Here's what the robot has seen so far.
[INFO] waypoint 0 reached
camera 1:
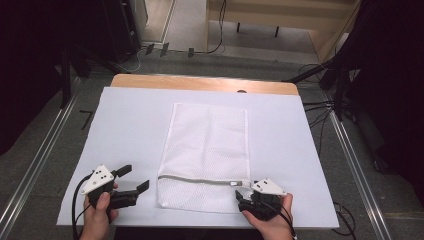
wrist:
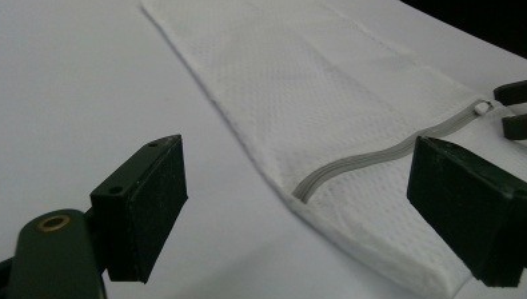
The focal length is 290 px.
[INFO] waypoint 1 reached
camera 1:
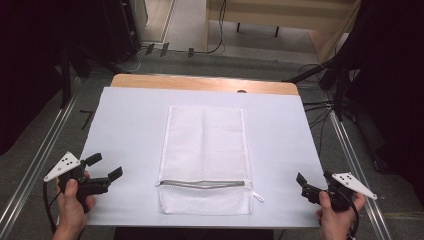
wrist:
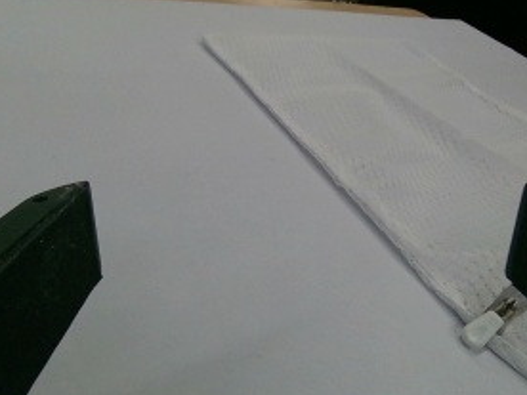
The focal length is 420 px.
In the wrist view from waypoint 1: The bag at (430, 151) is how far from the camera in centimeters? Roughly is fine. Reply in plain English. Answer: From where the picture was taken, the bag at (430, 151) is about 33 cm away.
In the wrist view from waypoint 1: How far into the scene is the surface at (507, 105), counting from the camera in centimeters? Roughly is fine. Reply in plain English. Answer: From the lens, the surface at (507, 105) is about 45 cm away.
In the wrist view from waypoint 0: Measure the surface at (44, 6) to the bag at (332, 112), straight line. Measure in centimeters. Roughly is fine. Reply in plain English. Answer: The bag at (332, 112) lies at a distance from the surface at (44, 6) of about 33 cm.
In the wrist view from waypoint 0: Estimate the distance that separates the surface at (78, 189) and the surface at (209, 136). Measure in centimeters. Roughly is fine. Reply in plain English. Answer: Measured point to point, the surface at (78, 189) and the surface at (209, 136) are 9 cm apart.
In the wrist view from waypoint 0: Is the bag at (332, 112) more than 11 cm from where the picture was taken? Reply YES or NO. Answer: YES
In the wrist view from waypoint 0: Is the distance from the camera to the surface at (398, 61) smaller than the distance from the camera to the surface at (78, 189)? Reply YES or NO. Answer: NO
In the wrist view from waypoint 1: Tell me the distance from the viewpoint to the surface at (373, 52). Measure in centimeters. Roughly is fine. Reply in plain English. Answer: The surface at (373, 52) sits 47 cm from the camera.
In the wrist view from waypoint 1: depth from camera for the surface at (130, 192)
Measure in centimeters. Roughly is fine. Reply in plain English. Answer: The camera sees the surface at (130, 192) at a depth of 22 cm.
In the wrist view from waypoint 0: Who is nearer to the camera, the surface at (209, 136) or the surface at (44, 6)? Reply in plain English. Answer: Between the surface at (209, 136) and the surface at (44, 6), the lens is nearest to the surface at (209, 136).
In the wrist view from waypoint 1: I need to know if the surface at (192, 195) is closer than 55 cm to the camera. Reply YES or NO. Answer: YES
